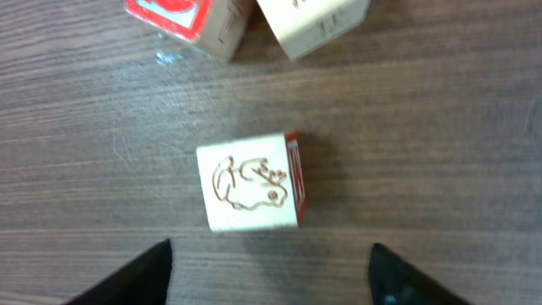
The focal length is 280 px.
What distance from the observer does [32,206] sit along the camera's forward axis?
0.497 feet

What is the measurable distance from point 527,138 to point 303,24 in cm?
8.8

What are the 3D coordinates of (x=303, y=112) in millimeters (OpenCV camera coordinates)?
(13, -16, 114)

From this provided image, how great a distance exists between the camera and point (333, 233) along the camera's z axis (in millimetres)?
117

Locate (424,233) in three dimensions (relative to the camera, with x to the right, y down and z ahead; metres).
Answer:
(0.060, 0.032, 0.109)

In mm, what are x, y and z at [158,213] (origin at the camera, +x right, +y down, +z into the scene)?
(-54, 29, 134)

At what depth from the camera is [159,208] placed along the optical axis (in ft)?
0.440

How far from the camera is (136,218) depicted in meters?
0.137

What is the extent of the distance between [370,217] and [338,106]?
4.6cm

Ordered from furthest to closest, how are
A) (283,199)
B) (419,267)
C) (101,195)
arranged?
(101,195), (419,267), (283,199)

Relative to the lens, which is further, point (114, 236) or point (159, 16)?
point (114, 236)

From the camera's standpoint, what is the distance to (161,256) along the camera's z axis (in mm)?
85

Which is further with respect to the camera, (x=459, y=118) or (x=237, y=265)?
(x=237, y=265)

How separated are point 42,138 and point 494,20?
0.206 meters

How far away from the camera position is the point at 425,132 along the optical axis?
105 mm

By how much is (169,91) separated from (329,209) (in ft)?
0.285

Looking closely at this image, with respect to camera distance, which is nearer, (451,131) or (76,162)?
(451,131)

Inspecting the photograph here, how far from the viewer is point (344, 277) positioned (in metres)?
0.118

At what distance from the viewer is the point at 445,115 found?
4.06 inches

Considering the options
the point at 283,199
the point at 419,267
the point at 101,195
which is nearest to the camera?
the point at 283,199

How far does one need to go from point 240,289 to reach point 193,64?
0.103 meters

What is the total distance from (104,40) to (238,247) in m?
0.115

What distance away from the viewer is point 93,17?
0.131 meters
